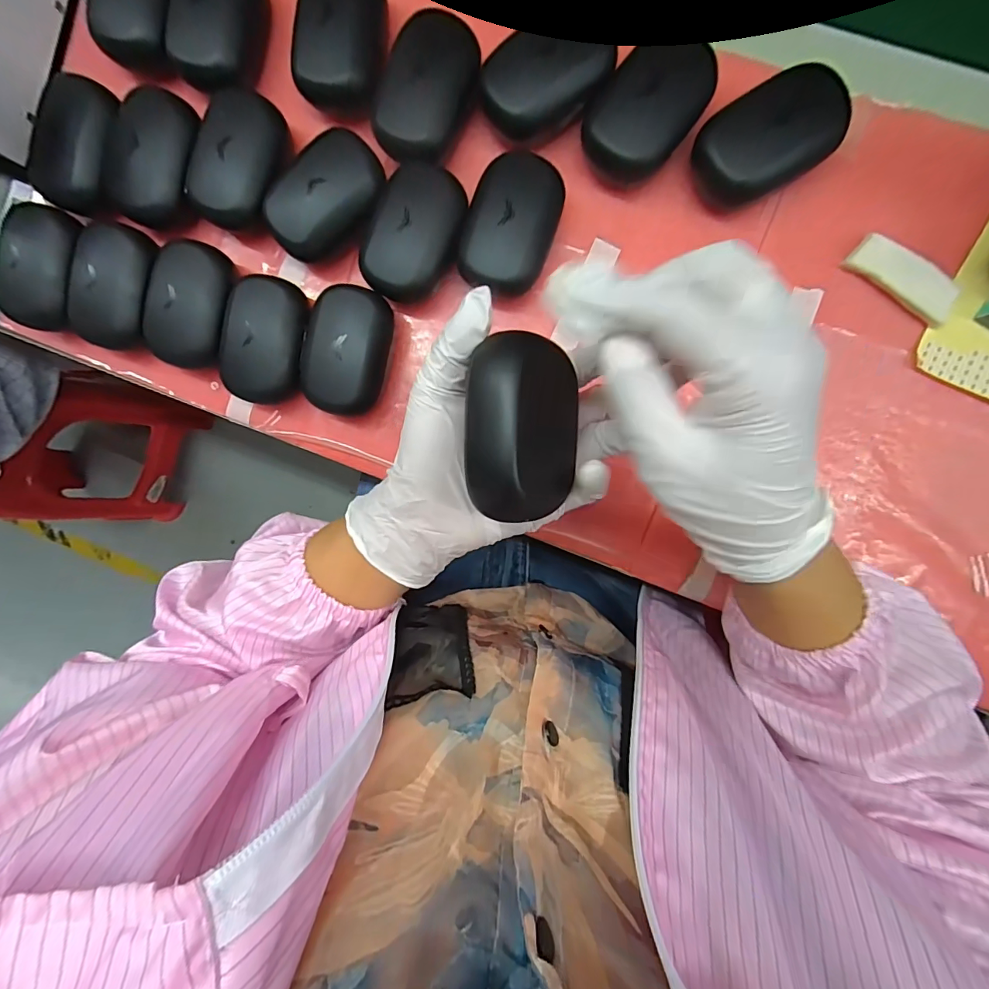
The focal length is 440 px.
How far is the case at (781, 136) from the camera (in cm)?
26.8
